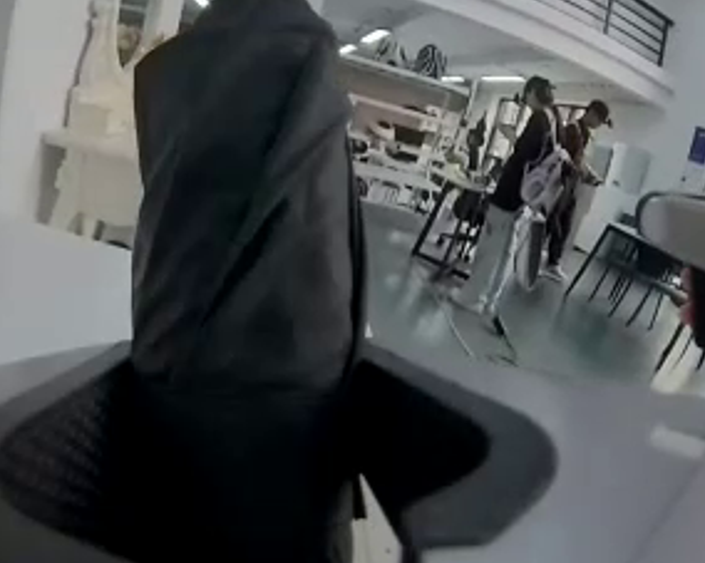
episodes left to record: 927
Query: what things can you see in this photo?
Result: there's a large dark fabric-like object up close, two people standing, some tables and chairs, shelves, a railing up high and ceiling lights.
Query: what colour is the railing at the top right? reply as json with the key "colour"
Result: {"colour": "black"}
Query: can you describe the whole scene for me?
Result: it's a tilted, slightly blurry view of a bright indoor room with white walls and a shiny floor. something dark and fabric-like blocks much of the left and middle, with dark gripper-like parts below it. further back, two people in caps stand near tables, chairs and shelves.
Query: depth from camera for the point at pixel (249,256)
Answer in centimetres. Reply in plain English.
Result: Its depth is about 8.6 centimeters.
Query: As seen in the photo, which lies farther from the camera: the surface at (217,65) or the surface at (53,38)? Reply in plain English.
Result: It would be the surface at (53,38).
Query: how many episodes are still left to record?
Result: 927 episodes
